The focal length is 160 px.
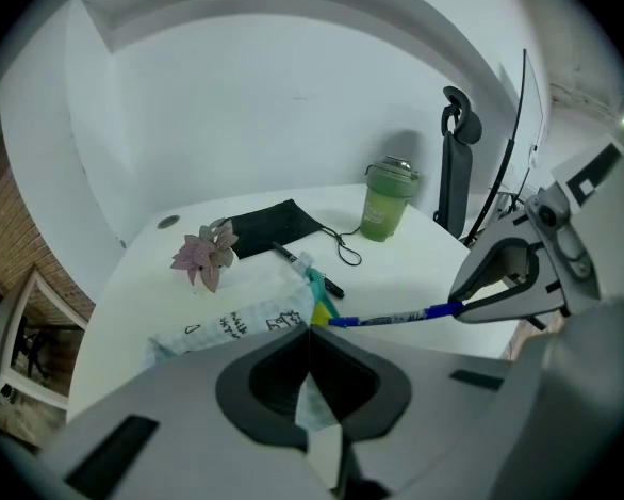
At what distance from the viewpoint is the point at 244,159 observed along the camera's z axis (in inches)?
17.16

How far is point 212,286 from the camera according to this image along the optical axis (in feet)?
0.53

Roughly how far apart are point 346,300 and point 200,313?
0.20 meters

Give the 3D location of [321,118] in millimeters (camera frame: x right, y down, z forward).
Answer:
(32, -427, 434)

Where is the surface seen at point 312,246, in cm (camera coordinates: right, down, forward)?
(0.1, -0.6, 29.0)

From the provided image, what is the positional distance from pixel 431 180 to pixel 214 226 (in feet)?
3.36

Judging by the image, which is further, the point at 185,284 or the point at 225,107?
the point at 225,107

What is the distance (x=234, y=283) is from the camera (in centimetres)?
22.3

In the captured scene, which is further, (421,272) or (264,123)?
(264,123)

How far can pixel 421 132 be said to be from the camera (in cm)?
54.8

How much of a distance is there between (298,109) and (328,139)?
14.0cm

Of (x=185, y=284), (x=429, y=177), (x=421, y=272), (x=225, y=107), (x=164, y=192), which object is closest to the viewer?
(x=185, y=284)

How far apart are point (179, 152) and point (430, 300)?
2.287 feet

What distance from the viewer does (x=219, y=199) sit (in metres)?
0.45

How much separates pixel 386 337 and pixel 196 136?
63.2cm

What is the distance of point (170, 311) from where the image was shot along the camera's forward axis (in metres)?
0.17

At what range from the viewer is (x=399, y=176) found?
0.730 feet

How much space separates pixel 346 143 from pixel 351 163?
79 millimetres

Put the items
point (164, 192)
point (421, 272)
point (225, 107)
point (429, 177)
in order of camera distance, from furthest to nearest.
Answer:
point (429, 177) > point (164, 192) > point (225, 107) > point (421, 272)

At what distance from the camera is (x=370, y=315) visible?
193mm

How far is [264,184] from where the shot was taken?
50.1 centimetres

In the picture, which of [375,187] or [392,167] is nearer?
[392,167]

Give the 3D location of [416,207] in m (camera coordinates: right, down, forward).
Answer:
(0.599, -0.241, 0.810)
